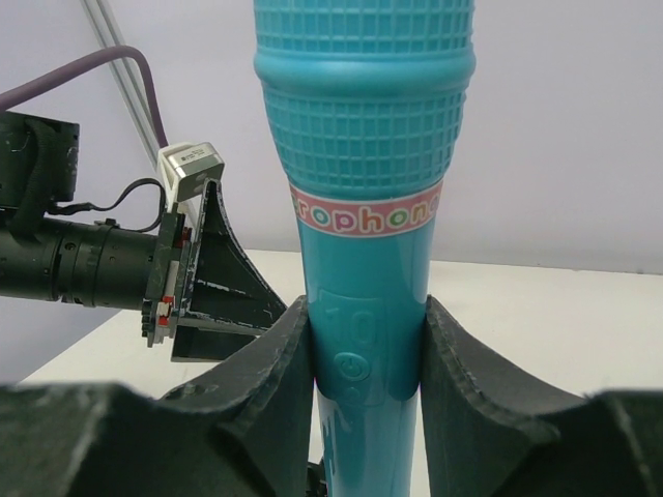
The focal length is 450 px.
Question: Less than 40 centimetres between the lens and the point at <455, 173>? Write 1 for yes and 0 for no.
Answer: 0

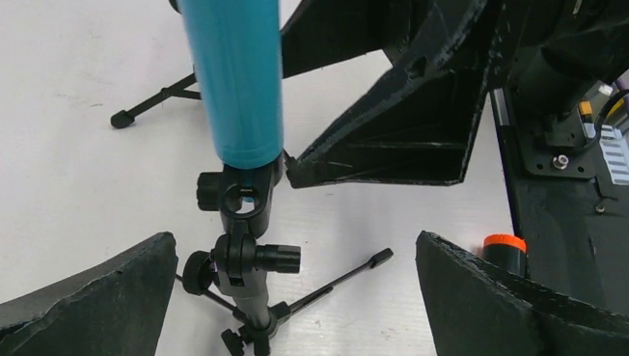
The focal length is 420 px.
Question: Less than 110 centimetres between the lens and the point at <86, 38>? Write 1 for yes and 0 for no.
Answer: 1

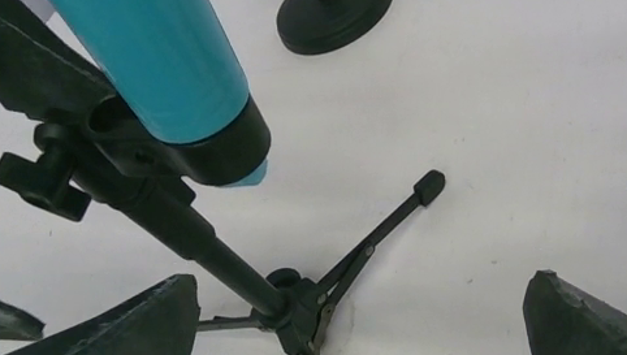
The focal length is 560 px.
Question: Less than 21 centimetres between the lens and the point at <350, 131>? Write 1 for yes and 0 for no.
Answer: 0

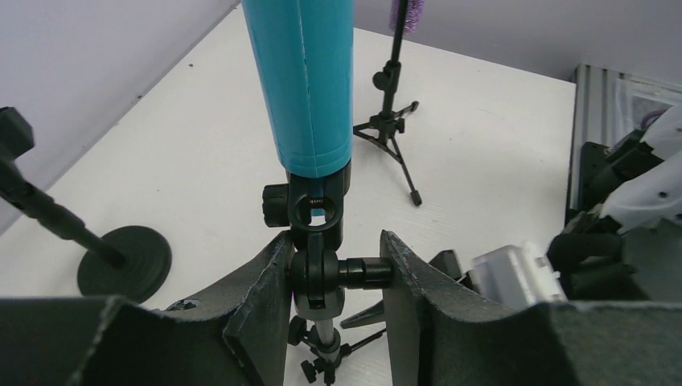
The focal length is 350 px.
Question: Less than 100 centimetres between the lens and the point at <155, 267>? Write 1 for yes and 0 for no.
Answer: 1

